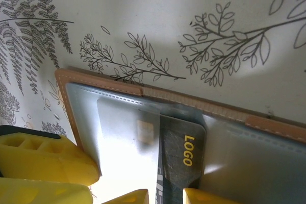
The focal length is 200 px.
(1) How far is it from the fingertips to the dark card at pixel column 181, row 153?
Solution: About 0.024 meters
